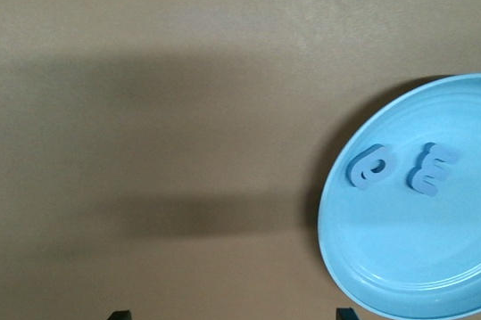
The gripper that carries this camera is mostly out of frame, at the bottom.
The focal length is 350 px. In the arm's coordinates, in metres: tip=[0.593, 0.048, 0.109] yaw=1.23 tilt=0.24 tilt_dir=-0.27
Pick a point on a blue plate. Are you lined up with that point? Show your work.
Blue plate: pixel (429, 225)
Spot straight below the gripper: (239, 214)
Error right in the image ≈ 0.151 m
Error up in the image ≈ -0.011 m
Image right, in the arm's axes = (cos(yaw), sin(yaw)) = (cos(1.23), sin(1.23)) = (0.334, 0.942)
Image up, in the arm's axes = (-sin(yaw), cos(yaw)) = (-0.942, 0.334)
Move = error right · image right + error up · image up = 0.151 · (0.334, 0.942) + (-0.011) · (-0.942, 0.334) = (0.061, 0.139) m
New position = tip + move = (0.593, 0.048) + (0.061, 0.139) = (0.654, 0.187) m
Distance to move = √(0.061² + 0.139²) = 0.152 m
Lined up (within 0.02 m)? 0.152 ≥ 0.02, so no
